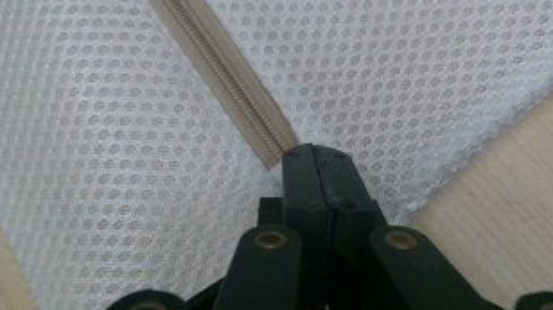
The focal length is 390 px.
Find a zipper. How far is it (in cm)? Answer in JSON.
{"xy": [205, 29], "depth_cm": 12.1}
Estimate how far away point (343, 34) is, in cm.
11.7
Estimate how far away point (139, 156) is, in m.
0.116
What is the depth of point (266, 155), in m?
0.114
